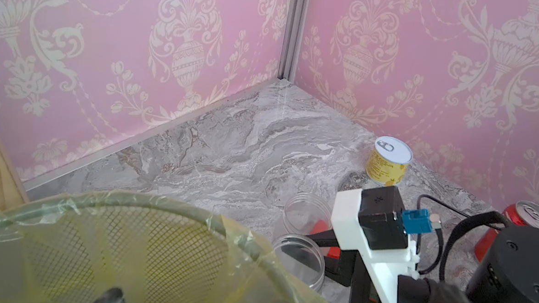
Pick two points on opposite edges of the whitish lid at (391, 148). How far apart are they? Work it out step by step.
Actual size ≈ 7.4 cm
Edge pixels: (376, 141), (411, 159)
Size in pixels = √((411 - 376)² + (159 - 141)²) = 39 px
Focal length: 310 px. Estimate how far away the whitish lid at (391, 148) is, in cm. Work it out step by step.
Distance = focal length · actual size / size in pixels = 310 · 7.4 / 39 = 58.8 cm
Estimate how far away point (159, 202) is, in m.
0.187
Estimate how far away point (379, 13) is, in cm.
70.2
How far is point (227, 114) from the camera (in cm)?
72.1
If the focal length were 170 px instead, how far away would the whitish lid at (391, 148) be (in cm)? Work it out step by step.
Distance = focal length · actual size / size in pixels = 170 · 7.4 / 39 = 32.3 cm
